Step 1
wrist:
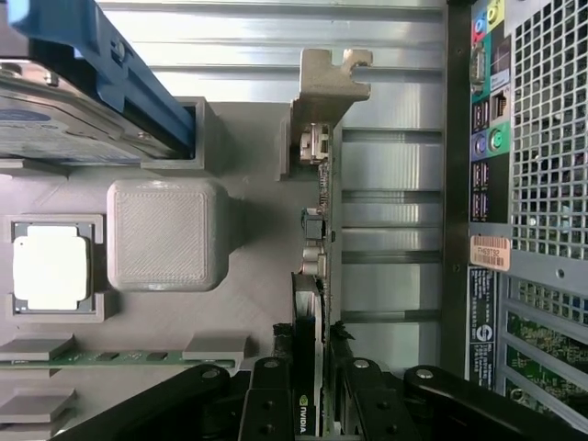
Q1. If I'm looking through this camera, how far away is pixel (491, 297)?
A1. approximately 22.3 centimeters

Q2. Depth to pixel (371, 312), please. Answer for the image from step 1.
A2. approximately 23.9 centimeters

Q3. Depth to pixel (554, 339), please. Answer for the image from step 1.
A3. approximately 22.3 centimeters

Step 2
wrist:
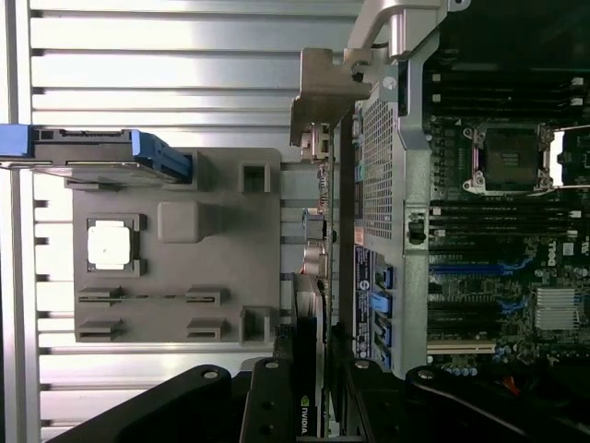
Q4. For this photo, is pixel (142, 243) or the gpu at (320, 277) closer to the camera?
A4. the gpu at (320, 277)

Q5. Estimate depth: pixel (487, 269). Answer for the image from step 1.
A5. approximately 21.3 centimeters

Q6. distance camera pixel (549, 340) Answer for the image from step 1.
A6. approximately 22.3 centimeters

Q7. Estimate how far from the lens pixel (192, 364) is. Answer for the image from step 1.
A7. approximately 20.7 centimeters

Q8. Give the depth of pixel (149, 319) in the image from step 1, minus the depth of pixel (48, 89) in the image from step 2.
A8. -15.8 centimeters

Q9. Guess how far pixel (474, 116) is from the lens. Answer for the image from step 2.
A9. approximately 37.6 centimeters

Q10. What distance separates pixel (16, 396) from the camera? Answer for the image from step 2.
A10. approximately 39.2 centimeters

